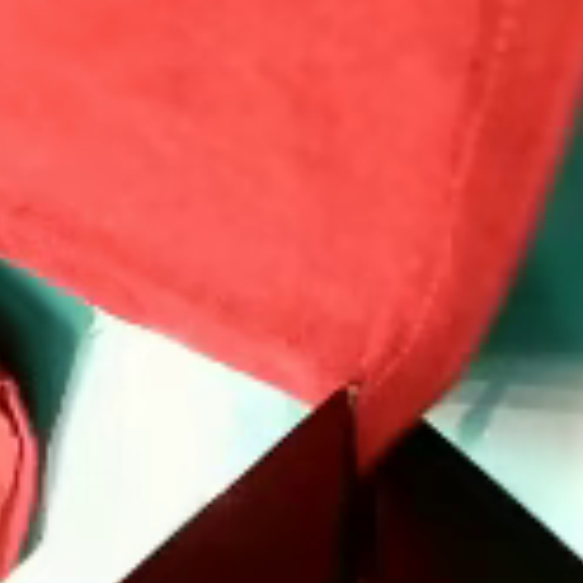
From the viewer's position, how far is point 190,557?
11.2cm

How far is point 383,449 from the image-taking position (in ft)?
0.47

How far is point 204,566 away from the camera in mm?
110

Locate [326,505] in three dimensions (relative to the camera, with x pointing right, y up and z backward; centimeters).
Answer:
(0.4, -2.5, -12.4)

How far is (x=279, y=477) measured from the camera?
132 mm

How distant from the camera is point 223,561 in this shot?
11.1 cm

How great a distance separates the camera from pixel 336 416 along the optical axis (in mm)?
154

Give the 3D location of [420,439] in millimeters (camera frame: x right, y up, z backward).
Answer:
(18, -20, -147)

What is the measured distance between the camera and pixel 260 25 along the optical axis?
16.8cm

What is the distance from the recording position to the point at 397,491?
12.9 centimetres

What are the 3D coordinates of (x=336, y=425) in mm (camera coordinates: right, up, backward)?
(6, -19, -150)

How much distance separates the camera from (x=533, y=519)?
118mm
